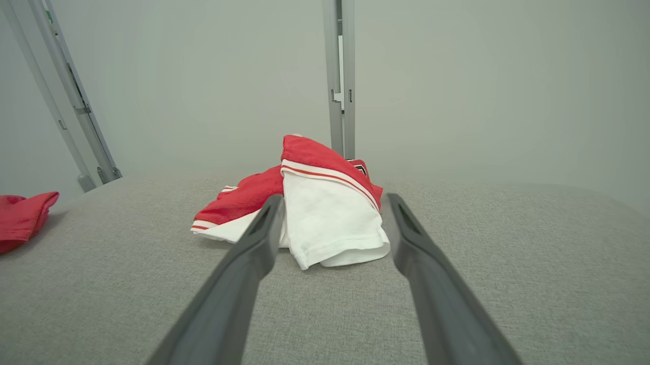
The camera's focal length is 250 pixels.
[request] Compute the norm of the vector from the spot at pixel (278, 17) to the spot at pixel (595, 63). Report lengths in cm. Answer in JSON.
[reply] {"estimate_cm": 80.3}
[request] distance from camera to the spot at pixel (595, 63) in cm? Answer in JSON.
[reply] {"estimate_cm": 56.4}
[request] Estimate the distance between the camera and the spot at pixel (242, 39). Report lengths in cm. Answer in JSON.
[reply] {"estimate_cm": 72.9}
[request] How far is the spot at pixel (591, 138) located from the spot at pixel (249, 120) in cm? Answer in JSON.
[reply] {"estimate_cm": 98.4}
